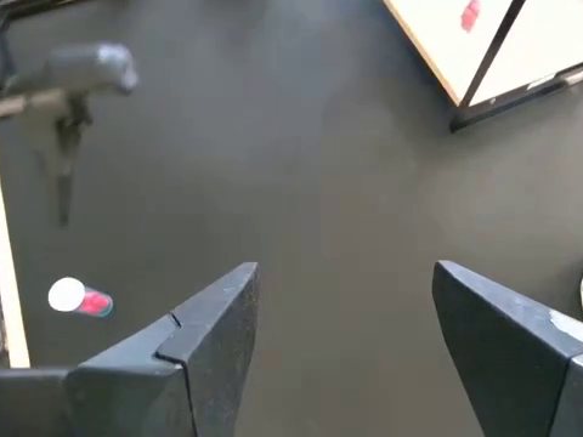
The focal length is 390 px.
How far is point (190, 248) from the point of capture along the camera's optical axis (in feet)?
1.358

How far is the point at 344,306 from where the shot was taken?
1.238 feet

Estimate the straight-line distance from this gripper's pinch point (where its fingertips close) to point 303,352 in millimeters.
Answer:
278

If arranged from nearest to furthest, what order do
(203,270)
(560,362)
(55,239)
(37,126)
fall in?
(560,362)
(37,126)
(203,270)
(55,239)

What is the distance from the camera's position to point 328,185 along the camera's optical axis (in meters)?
0.426

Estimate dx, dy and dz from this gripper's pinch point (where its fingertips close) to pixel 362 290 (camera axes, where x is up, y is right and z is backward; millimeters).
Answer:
(-52, 51, -273)

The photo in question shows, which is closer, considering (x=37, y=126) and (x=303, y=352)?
(x=37, y=126)

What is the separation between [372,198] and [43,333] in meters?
0.351

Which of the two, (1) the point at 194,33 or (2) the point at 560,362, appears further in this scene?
(1) the point at 194,33

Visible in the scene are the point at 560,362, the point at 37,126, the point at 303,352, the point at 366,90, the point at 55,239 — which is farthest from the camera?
the point at 366,90

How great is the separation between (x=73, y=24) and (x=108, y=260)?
349 millimetres

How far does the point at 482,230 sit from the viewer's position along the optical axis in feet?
1.288

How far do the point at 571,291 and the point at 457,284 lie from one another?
0.359 metres

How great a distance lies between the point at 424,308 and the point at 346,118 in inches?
9.05

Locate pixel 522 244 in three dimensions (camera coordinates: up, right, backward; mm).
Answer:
(-26, 234, -383)

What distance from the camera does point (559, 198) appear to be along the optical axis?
397mm

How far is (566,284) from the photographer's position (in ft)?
1.194

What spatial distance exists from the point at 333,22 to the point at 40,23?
396 millimetres

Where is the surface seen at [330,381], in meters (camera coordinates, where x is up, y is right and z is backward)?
(-0.147, 0.036, -0.354)

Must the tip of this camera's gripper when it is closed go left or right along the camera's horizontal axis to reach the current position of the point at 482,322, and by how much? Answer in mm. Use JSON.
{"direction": "right", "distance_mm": 22}

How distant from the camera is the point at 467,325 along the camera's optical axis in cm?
8.8

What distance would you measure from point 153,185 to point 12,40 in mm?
319

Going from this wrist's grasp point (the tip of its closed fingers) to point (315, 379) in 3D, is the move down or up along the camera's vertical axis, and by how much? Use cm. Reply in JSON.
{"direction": "down", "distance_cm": 12.7}

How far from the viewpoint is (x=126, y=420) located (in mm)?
43

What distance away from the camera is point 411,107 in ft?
1.493

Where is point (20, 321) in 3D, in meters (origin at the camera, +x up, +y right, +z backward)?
(-0.100, -0.263, -0.401)

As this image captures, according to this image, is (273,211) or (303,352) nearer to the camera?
(303,352)
